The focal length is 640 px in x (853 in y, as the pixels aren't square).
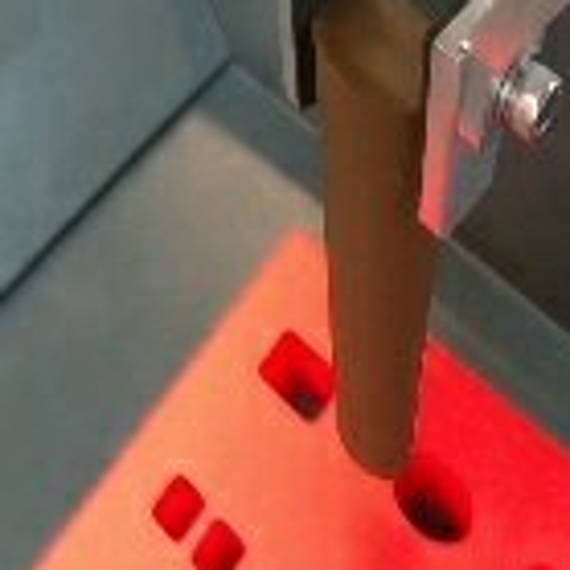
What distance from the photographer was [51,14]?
0.419 meters

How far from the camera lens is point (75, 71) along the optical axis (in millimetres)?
423

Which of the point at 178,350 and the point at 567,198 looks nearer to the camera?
the point at 567,198

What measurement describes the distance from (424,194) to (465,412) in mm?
170

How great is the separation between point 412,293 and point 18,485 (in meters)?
0.263

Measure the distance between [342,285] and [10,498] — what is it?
252 millimetres

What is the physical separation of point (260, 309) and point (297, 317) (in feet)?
0.063

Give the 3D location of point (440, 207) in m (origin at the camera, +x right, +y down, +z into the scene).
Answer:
(0.033, -0.012, 0.131)

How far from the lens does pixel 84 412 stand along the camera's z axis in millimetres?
368

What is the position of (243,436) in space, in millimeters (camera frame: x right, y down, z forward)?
(-18, 52, 297)

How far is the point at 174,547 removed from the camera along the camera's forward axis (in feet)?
0.922

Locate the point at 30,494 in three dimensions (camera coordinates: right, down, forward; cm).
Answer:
(-13.3, 8.2, 35.2)

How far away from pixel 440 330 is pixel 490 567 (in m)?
0.122

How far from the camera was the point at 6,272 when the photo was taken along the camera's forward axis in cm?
40.6

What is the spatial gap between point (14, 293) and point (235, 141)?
0.507ft

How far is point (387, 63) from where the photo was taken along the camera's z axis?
13.4cm

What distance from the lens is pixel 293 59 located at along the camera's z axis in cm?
15.1

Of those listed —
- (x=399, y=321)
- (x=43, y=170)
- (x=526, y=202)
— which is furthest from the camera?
(x=43, y=170)

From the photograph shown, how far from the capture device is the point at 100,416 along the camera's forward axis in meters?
0.365

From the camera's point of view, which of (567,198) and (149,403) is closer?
(567,198)

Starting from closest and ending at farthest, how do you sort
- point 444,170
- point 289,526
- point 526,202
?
point 444,170
point 289,526
point 526,202

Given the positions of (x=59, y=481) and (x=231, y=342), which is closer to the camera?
(x=231, y=342)

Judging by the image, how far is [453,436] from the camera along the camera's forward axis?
28.2 centimetres
